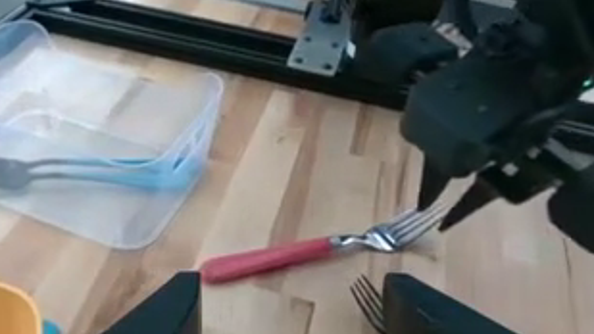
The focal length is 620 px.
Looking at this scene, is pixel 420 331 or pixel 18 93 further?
pixel 18 93

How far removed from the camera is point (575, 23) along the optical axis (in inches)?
11.93

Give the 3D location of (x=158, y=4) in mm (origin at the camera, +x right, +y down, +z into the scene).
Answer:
(-164, -191, 727)

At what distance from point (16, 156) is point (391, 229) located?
0.300m

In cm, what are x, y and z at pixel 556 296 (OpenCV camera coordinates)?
(18.4, 9.3, 46.0)

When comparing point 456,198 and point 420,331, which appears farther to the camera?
point 456,198

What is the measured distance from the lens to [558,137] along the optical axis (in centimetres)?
61.9

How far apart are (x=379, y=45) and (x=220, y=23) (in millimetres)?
322

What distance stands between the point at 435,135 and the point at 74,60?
16.80 inches

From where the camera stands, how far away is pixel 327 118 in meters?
0.605

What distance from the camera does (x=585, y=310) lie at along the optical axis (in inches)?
17.79

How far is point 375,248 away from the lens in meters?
0.466

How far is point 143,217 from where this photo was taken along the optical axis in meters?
0.450

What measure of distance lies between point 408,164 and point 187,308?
490mm

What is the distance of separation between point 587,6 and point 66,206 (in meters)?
0.351

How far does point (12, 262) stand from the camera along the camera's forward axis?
0.396 metres

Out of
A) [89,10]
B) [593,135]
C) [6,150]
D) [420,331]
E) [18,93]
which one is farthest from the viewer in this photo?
[89,10]

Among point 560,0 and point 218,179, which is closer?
point 560,0

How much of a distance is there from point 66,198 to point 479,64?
30.2 centimetres

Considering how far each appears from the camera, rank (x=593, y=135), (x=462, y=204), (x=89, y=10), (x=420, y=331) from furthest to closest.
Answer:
(x=89, y=10) > (x=593, y=135) > (x=462, y=204) > (x=420, y=331)

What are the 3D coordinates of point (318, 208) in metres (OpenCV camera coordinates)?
(0.015, 0.033, 0.494)

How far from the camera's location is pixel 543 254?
495 mm

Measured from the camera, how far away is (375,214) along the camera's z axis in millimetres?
501
